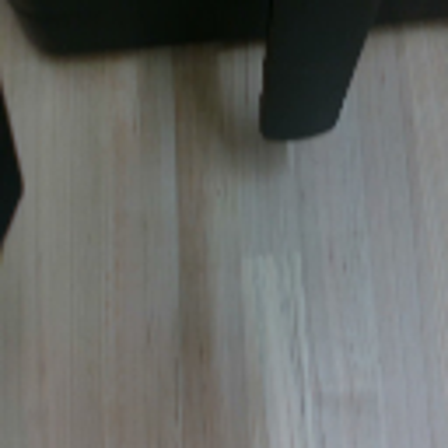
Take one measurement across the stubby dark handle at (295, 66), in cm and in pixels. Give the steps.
Physical size: about 3.5 cm
Endpoints: (264, 62), (350, 73)
Size in pixels = sqrt((350 - 264)^2 + (73 - 62)^2) = 87 px
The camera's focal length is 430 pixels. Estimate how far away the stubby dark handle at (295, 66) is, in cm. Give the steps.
Depth = focal length * physical size / size in pixels = 430 * 3.5 / 87 = 17.3 cm
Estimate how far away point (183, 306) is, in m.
0.229
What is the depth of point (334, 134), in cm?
24.2
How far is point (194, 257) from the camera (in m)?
0.233
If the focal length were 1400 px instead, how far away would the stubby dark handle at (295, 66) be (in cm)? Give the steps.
Depth = focal length * physical size / size in pixels = 1400 * 3.5 / 87 = 56.3 cm
